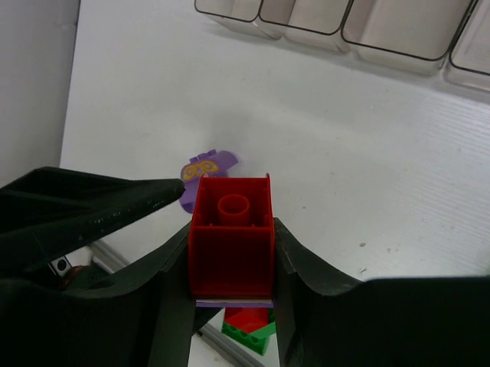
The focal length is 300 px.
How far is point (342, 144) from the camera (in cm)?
30.2
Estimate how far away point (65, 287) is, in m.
0.175
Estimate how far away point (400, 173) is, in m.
0.280
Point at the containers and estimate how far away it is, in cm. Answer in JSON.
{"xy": [382, 24], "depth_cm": 27.1}
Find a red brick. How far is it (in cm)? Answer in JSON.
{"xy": [232, 230], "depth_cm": 11.8}
